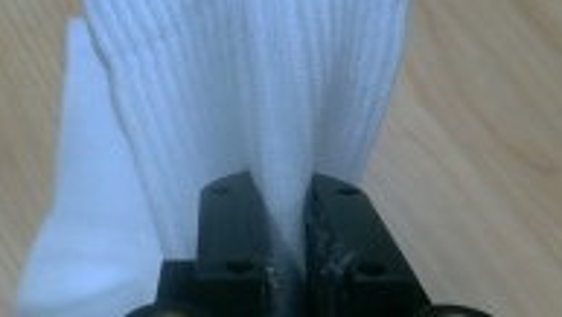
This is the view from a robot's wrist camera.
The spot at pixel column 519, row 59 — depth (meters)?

~0.303 m.

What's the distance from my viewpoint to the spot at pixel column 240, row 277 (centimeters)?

~7.6 cm.

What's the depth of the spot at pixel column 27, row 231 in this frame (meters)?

~0.233 m.

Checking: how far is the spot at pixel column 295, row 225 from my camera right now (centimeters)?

~10.1 cm.

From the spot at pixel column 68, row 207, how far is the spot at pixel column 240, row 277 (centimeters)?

~17.8 cm.

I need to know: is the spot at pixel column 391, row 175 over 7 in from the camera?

Yes.

